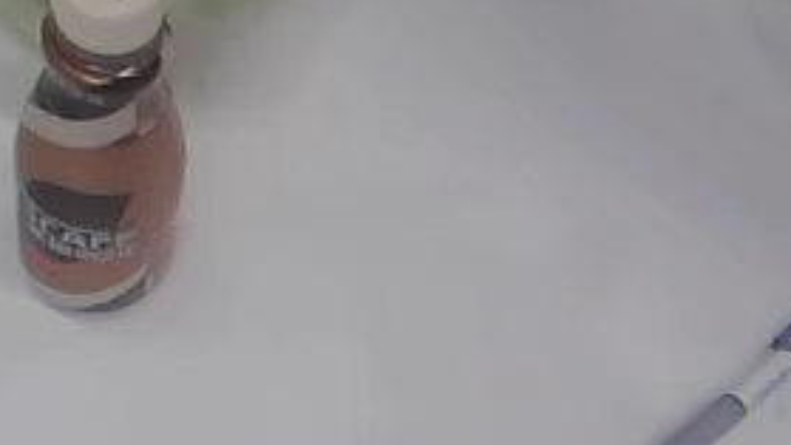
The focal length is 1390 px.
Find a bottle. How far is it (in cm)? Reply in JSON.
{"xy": [103, 151], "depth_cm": 43.1}
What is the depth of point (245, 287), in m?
0.535
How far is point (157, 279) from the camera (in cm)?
52.2
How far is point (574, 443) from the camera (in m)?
0.527
